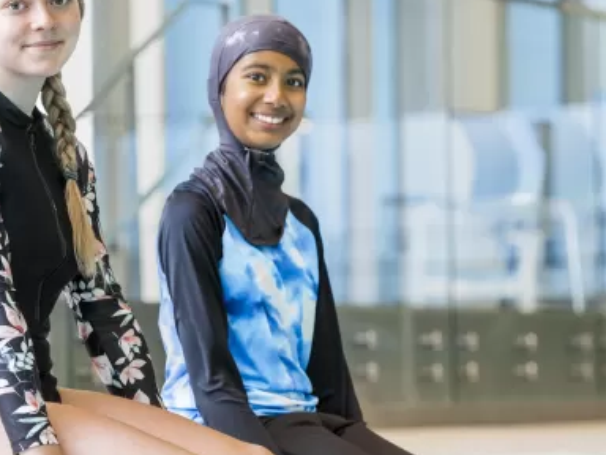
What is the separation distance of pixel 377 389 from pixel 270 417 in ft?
16.6

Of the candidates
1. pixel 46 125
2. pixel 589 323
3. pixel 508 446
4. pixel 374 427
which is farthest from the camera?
pixel 589 323

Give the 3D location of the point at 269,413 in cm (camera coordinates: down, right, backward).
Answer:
(43, -8, -390)

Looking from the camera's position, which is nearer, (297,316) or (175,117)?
(297,316)

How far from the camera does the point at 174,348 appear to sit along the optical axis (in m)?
3.93

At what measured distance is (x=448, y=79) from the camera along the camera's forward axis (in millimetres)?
9664

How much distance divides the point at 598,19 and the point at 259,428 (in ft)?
25.1

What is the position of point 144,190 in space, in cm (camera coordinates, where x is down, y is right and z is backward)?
(-16, -70, -743)

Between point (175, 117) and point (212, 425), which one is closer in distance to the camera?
point (212, 425)

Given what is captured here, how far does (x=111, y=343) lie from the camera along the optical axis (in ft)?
12.3

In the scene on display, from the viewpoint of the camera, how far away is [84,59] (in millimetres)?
7312

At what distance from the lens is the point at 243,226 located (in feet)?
13.0

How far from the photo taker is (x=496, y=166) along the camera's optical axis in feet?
32.3

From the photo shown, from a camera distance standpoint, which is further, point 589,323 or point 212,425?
point 589,323

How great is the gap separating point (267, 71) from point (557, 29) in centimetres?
673

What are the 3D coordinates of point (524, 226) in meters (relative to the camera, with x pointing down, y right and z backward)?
(0.00, 1.30, -9.97)

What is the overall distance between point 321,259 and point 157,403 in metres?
0.59

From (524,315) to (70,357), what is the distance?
352 centimetres

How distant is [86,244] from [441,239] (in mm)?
5937

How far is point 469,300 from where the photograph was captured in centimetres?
958

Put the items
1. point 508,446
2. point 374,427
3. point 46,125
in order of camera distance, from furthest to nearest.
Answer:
1. point 374,427
2. point 508,446
3. point 46,125

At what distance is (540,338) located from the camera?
32.7ft

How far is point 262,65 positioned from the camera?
4.13 m
